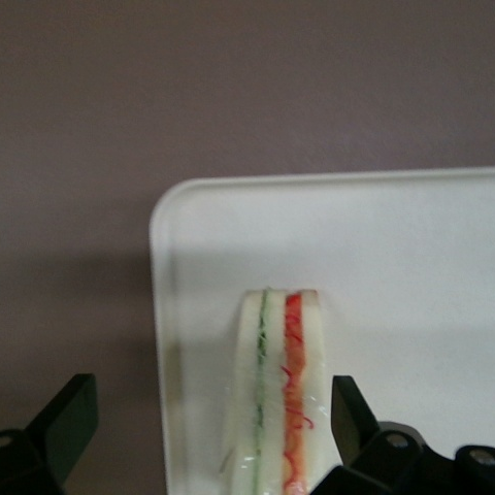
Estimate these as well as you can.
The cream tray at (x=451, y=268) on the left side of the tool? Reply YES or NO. NO.
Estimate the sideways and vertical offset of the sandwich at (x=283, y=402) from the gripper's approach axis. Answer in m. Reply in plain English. The in-plane displacement from the gripper axis to the sandwich at (x=283, y=402) amounts to 0.032 meters right and 0.039 meters down.
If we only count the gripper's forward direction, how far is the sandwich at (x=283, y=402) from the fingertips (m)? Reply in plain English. For the fingertips to be even with the sandwich at (x=283, y=402), the arm must advance 0.051 meters.
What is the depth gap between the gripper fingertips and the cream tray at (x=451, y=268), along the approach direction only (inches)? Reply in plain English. Measured along the approach axis, the fingertips are short of the cream tray at (x=451, y=268) by 4.2 inches.
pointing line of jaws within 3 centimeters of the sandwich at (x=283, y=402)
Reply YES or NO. NO.
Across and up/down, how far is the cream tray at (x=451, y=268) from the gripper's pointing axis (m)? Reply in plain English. The in-plane displacement from the gripper axis to the cream tray at (x=451, y=268) amounts to 0.148 meters right and 0.025 meters up.
